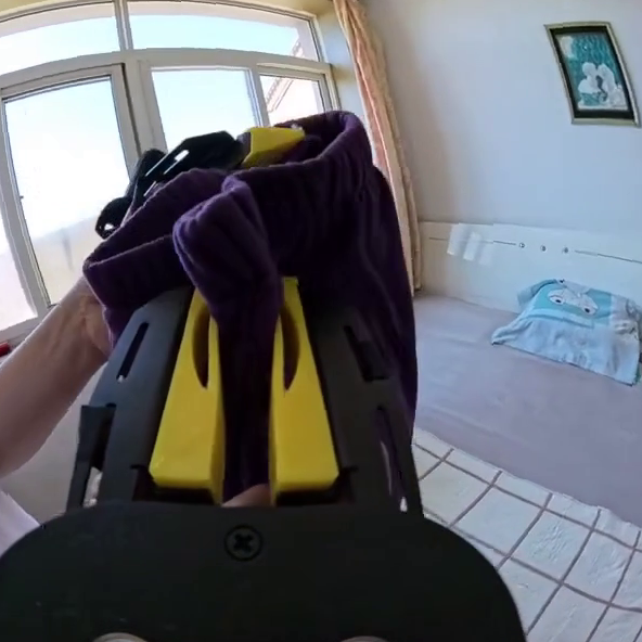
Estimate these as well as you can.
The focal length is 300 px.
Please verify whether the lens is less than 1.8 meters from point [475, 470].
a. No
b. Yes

b

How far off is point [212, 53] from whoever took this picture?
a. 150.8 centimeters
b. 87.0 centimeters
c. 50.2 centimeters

a

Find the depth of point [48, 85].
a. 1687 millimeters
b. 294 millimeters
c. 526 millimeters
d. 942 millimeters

d

